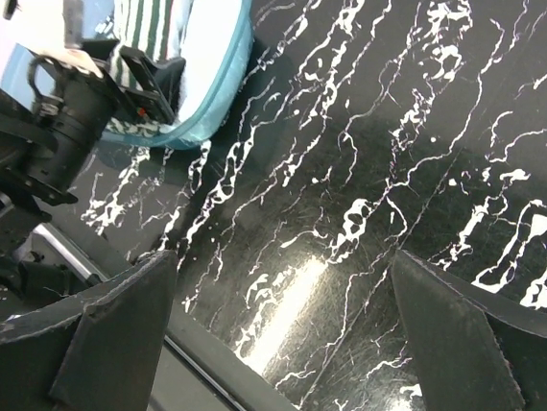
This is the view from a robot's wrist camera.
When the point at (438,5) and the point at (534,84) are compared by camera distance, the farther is the point at (438,5).
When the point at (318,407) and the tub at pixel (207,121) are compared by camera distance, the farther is the tub at pixel (207,121).
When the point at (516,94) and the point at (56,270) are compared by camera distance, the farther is the point at (56,270).
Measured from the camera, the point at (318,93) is 17 inches away.
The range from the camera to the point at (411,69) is 16 inches.
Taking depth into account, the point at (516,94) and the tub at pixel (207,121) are 12 inches apart.
